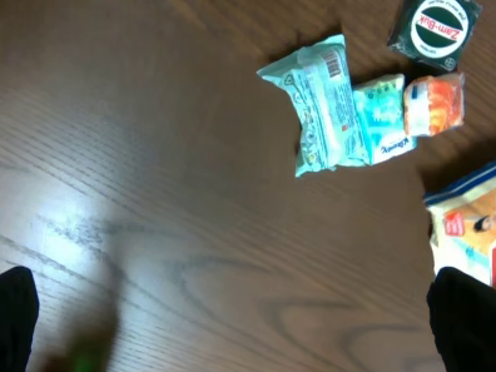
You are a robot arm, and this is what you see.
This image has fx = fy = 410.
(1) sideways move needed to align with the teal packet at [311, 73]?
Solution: right 2.8 inches
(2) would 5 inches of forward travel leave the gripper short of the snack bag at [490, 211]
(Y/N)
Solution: Y
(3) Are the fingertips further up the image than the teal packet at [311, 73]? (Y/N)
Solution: N
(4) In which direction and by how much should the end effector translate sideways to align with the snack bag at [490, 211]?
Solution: right 10.2 inches
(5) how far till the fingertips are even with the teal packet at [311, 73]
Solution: 10.6 inches
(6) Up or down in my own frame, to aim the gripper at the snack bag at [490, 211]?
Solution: down
